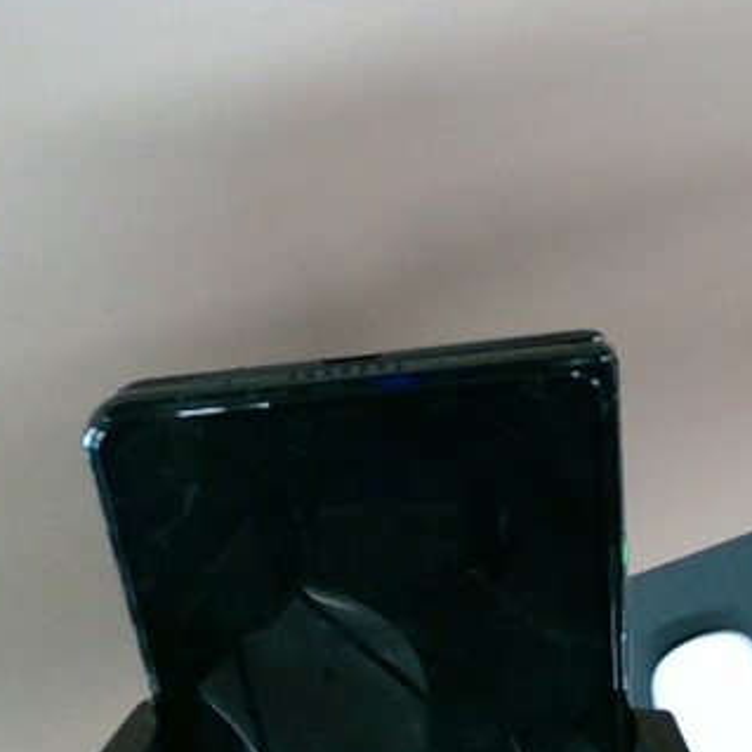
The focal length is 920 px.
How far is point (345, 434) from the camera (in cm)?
12.2
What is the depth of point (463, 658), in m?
0.132
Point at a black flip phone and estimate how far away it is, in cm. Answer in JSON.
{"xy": [371, 548], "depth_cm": 12.7}
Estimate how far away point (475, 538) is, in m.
0.127
